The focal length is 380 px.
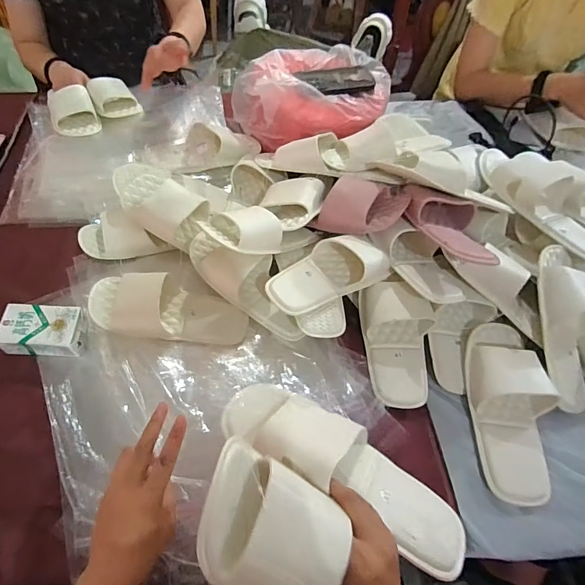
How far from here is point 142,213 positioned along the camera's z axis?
1.909ft

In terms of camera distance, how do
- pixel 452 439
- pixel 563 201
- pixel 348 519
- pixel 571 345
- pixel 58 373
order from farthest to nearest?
pixel 563 201 → pixel 571 345 → pixel 452 439 → pixel 58 373 → pixel 348 519

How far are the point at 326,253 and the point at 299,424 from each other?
295 millimetres

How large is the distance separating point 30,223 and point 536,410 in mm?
843

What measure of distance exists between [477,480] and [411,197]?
41.0cm

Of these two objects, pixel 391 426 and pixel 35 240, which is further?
pixel 35 240

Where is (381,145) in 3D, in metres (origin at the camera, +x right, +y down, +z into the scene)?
(0.142, -0.243, 0.674)

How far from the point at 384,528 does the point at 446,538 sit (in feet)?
0.286

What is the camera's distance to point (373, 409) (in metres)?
0.542

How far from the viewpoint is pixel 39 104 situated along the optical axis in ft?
2.608

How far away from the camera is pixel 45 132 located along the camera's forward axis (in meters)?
0.751

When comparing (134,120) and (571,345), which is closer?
(571,345)

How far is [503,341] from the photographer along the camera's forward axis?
0.622 metres

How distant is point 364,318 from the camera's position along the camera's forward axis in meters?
0.621

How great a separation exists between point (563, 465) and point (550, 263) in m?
0.283

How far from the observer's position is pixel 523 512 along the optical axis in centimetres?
51.5

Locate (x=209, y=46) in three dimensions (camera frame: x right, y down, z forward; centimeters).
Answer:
(-46.3, -133.0, 207.9)

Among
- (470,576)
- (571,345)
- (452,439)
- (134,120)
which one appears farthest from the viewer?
(470,576)

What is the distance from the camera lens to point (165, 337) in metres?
0.523

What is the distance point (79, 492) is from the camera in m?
0.412

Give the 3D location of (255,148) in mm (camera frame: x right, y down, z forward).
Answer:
(-82, -292, 786)

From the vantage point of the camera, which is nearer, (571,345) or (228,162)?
(571,345)

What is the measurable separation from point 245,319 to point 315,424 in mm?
213
